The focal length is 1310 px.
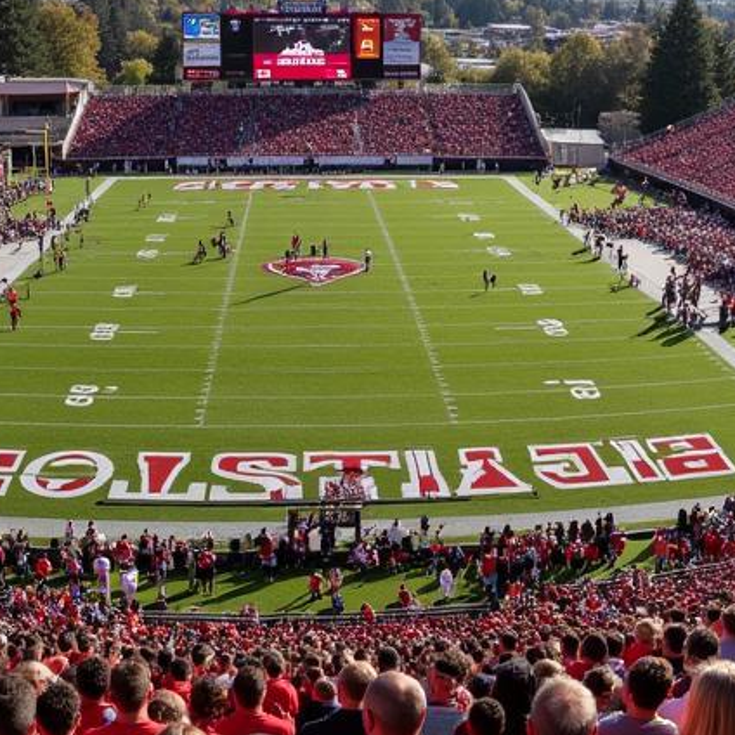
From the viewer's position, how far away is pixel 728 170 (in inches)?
2239

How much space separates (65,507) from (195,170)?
44.9 m

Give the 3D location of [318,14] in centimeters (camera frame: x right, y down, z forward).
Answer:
(-269, -1926, 6986)

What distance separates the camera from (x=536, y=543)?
72.4 ft

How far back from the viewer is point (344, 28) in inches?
2732

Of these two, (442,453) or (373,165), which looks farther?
(373,165)

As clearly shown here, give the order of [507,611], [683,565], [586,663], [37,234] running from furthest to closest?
[37,234] > [683,565] > [507,611] > [586,663]

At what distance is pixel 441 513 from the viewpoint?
24.5 m

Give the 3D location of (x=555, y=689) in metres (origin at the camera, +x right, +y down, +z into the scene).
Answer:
(0.65, 1.11, 4.75)

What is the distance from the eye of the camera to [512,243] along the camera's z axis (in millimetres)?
48559

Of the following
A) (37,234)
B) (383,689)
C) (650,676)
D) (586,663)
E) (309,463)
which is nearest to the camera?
(383,689)

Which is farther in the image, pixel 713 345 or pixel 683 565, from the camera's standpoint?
pixel 713 345

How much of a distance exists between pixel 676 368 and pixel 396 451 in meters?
9.32

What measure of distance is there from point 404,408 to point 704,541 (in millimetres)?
9259

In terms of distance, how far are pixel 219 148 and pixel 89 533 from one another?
49.0 metres

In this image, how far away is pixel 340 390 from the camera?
3114 centimetres

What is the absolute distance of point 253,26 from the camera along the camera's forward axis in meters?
69.0

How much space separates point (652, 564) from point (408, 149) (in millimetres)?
49460

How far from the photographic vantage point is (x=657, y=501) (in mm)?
25054

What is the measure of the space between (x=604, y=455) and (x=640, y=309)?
12674mm

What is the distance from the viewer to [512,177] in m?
65.8

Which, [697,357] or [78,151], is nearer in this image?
[697,357]

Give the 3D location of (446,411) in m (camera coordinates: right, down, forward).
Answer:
(1.75, 0.94, 29.81)
